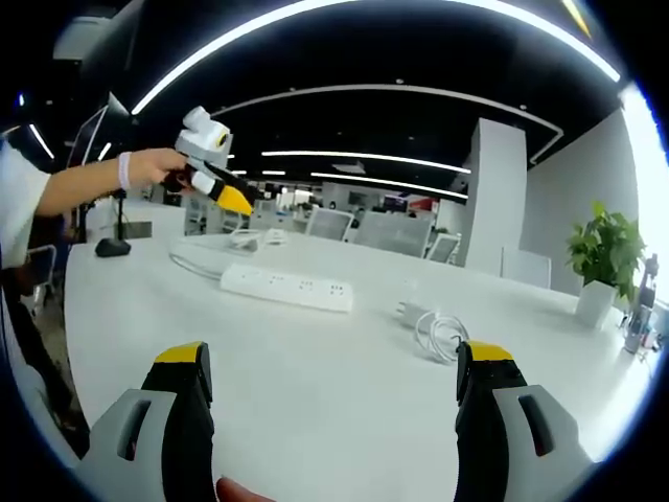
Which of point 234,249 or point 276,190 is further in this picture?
point 276,190

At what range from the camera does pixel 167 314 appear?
20.2 centimetres

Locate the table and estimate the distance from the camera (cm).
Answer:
(335, 408), 13.6 cm

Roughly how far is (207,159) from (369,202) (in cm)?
486.7

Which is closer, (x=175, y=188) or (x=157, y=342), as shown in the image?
(x=157, y=342)

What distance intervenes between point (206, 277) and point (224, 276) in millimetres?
70

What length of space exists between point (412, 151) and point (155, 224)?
435.7 centimetres

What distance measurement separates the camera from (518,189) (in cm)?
189.3

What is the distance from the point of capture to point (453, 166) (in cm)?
381.8

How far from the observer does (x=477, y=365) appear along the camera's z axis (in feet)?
0.238

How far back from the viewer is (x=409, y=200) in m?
4.642

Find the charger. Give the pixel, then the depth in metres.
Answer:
(410, 310), 0.291 metres

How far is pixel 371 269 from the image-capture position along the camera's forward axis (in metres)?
0.628

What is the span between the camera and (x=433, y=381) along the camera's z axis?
17.3cm

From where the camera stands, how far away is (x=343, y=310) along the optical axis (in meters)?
0.302

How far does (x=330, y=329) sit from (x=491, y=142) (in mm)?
2959

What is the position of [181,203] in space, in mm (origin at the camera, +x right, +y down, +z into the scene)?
(-3226, -998, 3824)

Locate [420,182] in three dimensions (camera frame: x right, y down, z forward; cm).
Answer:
(193.0, -150.1, 446.9)

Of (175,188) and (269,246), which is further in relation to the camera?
(269,246)

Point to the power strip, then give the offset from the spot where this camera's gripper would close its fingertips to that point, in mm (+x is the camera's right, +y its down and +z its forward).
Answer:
(287, 288), offset (-78, 0, 192)
